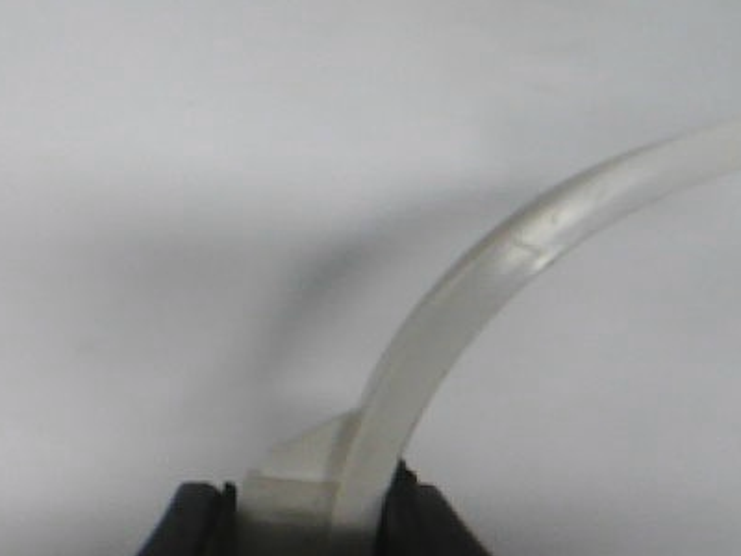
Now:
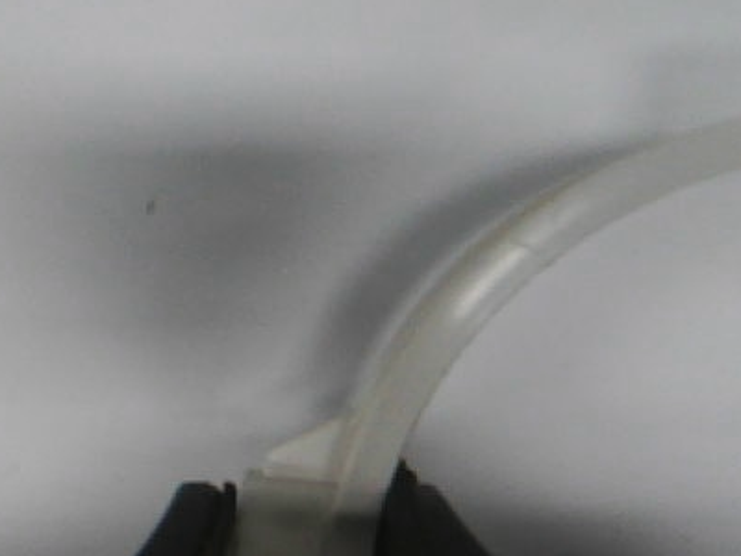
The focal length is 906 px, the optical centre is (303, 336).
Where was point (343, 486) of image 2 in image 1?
moved
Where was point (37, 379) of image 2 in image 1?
out of view
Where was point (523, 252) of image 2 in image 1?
moved
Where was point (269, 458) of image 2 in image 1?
moved
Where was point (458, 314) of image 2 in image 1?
moved
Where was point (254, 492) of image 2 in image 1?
moved
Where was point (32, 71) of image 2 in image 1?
out of view
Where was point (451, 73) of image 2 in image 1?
out of view
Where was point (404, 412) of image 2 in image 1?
moved
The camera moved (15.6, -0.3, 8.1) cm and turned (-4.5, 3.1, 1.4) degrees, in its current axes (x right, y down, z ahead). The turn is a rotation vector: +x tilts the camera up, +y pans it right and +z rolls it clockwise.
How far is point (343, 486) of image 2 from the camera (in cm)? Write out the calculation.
Match in image 1: it moved, so can't triangulate
Depth by eye ≈ 11.8 cm
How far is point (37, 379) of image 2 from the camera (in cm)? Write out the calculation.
Match in image 1: out of view, so can't triangulate
Depth by eye ≈ 14.2 cm
